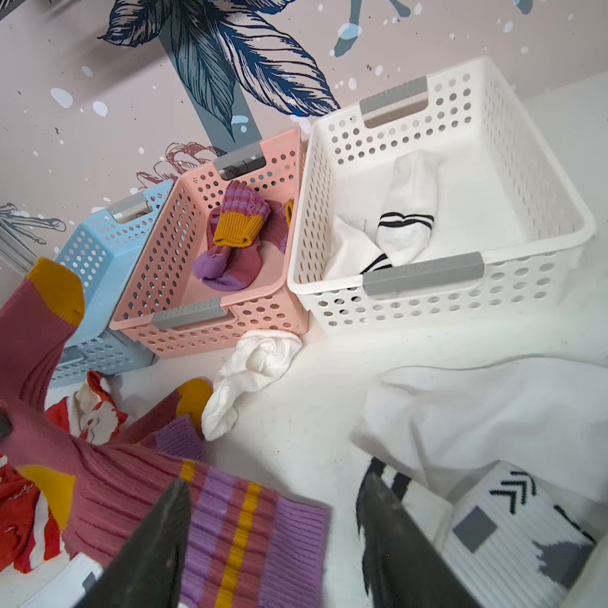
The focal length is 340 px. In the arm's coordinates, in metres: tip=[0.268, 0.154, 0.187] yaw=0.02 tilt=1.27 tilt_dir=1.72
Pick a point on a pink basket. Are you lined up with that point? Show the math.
Pink basket: pixel (171, 313)
Going straight down, the gripper lands at: (379, 584)
Gap right in the picture ≈ -0.148 m
Gap up in the picture ≈ 0.194 m
Picture right, in the arm's axes = (cos(yaw), sin(yaw)) = (cos(0.02), sin(0.02)) = (1.000, 0.020)
Picture up, in the arm's axes = (-sin(yaw), cos(yaw)) = (-0.020, 1.000)
Move = gap right × picture right + gap up × picture up = -0.148 × (1.000, 0.020) + 0.194 × (-0.020, 1.000) = (-0.152, 0.191) m
Goal = tip + move = (0.268, 0.154) + (-0.152, 0.191) = (0.116, 0.345) m
Length of the move = √((-0.152)² + 0.191²) = 0.244 m
Lined up (within 0.02 m)? 0.244 ≥ 0.02, so no
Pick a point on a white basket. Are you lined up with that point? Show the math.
White basket: pixel (516, 224)
Going straight down, the gripper lands at: (379, 584)
Gap right in the picture ≈ 0.183 m
Gap up in the picture ≈ 0.253 m
Picture right, in the arm's axes = (cos(yaw), sin(yaw)) = (cos(0.02), sin(0.02)) = (1.000, 0.020)
Picture up, in the arm's axes = (-sin(yaw), cos(yaw)) = (-0.020, 1.000)
Move = gap right × picture right + gap up × picture up = 0.183 × (1.000, 0.020) + 0.253 × (-0.020, 1.000) = (0.178, 0.257) m
Goal = tip + move = (0.268, 0.154) + (0.178, 0.257) = (0.446, 0.411) m
Length of the move = √(0.178² + 0.257²) = 0.313 m
Lined up (within 0.02 m)? 0.313 ≥ 0.02, so no
